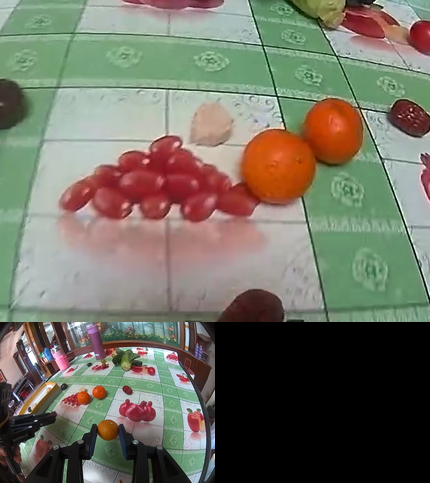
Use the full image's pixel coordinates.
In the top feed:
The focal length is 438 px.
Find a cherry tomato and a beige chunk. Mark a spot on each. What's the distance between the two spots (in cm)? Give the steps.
Cherry tomato: pixel (425, 35), depth ≈ 34.0 cm
Beige chunk: pixel (213, 124), depth ≈ 22.1 cm
Difference across the image ≈ 21.2 cm
Depth difference = 34.0 − 22.1 = 11.9 cm
Straight-line distance = √(difference across the image² + depth difference²) = √(21.2² + 11.9²) = 24.3 cm
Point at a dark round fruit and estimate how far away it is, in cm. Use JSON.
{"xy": [5, 103], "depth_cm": 20.4}
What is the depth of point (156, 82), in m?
0.25
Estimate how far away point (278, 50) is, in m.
0.30
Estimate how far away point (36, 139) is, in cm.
21.2
